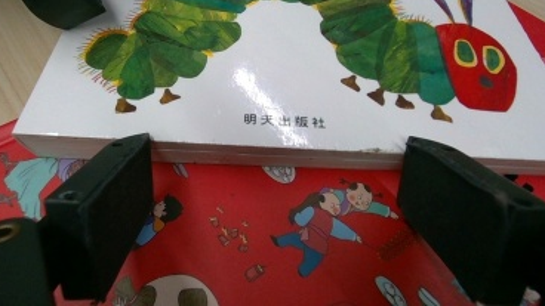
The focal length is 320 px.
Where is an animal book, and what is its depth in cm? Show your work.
Location: (277, 58)
Edge pixels: (54, 50), (543, 63)
Span in pixels = √((543 − 54)² + (63 − 50)²) = 489 px
Real span ≈ 15.7 cm
Distance from the camera = focal length × real span ÷ span in pixels = 320 × 15.7 ÷ 489 = 10.3 cm
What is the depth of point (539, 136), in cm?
9.0
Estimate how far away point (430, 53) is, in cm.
10.4
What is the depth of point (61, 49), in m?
0.100
